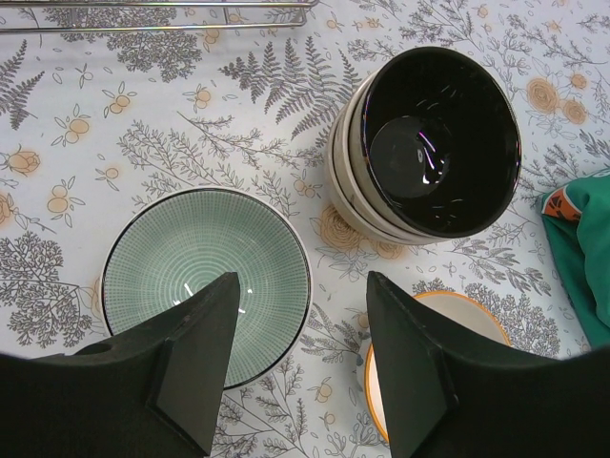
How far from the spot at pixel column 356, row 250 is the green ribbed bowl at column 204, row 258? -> 121 millimetres
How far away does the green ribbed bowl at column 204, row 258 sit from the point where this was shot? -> 252 millimetres
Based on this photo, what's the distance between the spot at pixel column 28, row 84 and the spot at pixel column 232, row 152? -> 154 millimetres
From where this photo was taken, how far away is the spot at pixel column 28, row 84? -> 271 millimetres
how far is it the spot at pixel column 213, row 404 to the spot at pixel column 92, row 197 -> 215 millimetres
